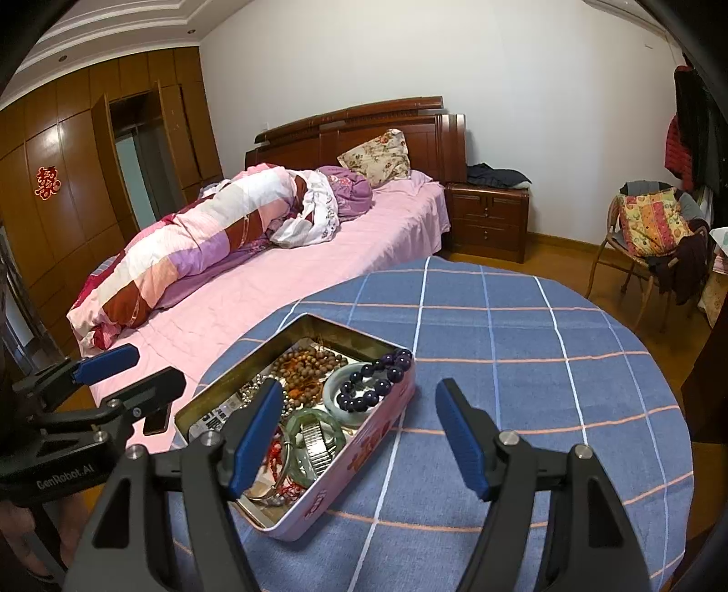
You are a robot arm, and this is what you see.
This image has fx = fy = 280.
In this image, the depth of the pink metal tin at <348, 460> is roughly 0.18 metres.
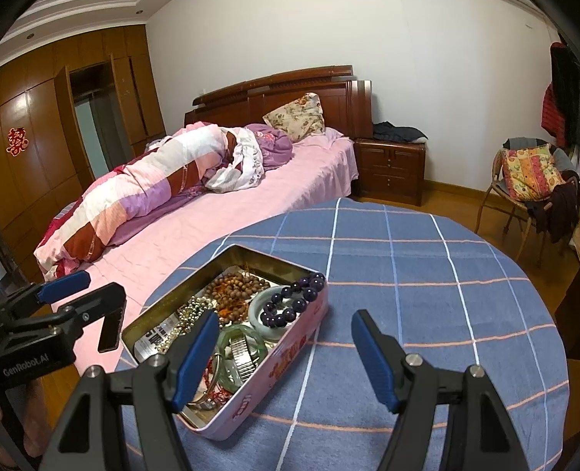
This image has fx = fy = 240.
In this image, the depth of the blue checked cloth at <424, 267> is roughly 0.29 metres.
